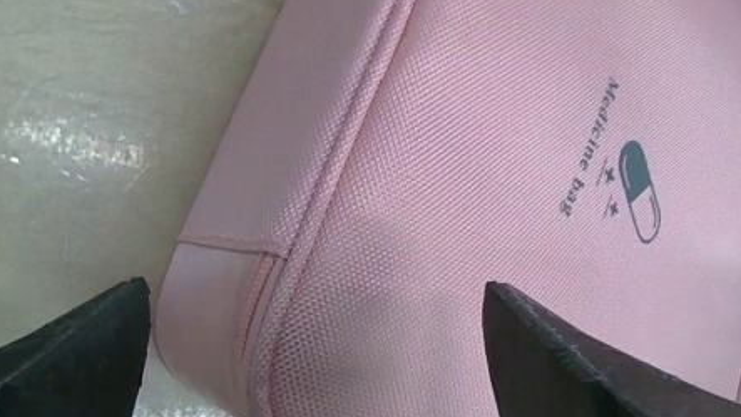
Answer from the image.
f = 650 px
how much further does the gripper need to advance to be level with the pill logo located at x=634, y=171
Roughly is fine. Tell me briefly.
7 centimetres or so.

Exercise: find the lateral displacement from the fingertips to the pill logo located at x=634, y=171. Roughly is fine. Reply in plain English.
11 centimetres right to line up with the pill logo located at x=634, y=171.

